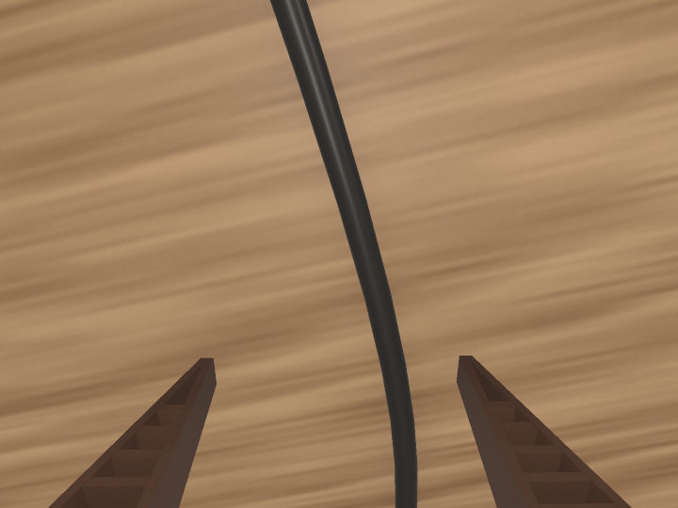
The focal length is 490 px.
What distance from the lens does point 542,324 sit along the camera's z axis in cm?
10.7

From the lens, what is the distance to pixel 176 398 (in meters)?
0.097

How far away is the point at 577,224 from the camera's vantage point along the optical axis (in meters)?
0.097

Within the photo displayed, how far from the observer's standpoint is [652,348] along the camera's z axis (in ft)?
0.359

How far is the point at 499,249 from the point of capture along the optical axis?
100 mm

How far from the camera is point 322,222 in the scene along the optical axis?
0.320 feet

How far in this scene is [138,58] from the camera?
0.085 m

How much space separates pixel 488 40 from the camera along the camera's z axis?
8.4cm

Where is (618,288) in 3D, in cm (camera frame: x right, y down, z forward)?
(5.8, 0.7, 10.3)

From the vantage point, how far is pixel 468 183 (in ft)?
0.309

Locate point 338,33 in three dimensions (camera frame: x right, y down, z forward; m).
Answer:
(0.000, -0.037, 0.083)

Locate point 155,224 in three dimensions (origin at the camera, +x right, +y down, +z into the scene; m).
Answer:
(-0.036, -0.006, 0.098)
